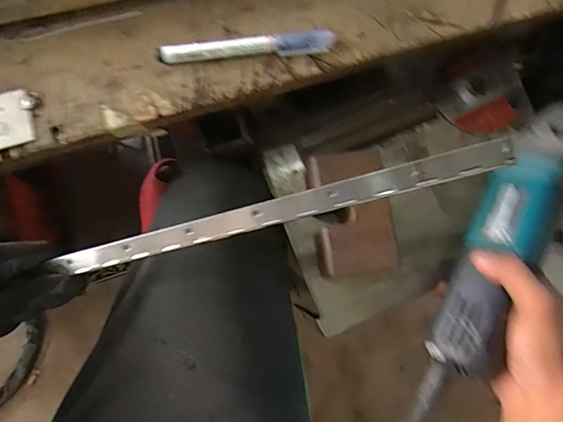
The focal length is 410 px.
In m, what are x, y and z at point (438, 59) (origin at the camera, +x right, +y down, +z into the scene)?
(0.171, -0.165, 0.448)

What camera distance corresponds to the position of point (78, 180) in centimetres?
86.1

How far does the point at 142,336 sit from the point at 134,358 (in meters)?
0.016

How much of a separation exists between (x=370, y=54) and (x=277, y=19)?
8.3 cm

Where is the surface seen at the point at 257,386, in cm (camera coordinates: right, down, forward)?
(-1.7, 12.4, 29.0)

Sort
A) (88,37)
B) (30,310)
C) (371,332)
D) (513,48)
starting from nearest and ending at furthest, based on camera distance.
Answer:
(30,310)
(88,37)
(513,48)
(371,332)

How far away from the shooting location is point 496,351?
318 mm

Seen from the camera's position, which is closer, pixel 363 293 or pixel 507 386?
pixel 507 386

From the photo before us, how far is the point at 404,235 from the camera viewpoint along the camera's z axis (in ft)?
1.355

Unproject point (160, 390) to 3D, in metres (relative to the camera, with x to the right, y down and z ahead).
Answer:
(-0.085, 0.126, 0.290)

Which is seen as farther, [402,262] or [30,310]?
[402,262]

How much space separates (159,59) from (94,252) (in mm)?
157

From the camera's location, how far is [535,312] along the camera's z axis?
0.982ft

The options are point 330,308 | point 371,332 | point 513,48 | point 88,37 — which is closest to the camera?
point 88,37

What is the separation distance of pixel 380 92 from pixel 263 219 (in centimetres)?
24.0

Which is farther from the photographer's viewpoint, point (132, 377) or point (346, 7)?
point (346, 7)

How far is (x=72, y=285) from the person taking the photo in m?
0.307

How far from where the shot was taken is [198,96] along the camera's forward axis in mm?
326

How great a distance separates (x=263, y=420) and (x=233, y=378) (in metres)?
0.035

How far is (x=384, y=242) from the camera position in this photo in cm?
35.6

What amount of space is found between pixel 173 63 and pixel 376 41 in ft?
0.538

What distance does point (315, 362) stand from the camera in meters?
1.028

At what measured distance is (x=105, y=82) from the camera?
32.8cm
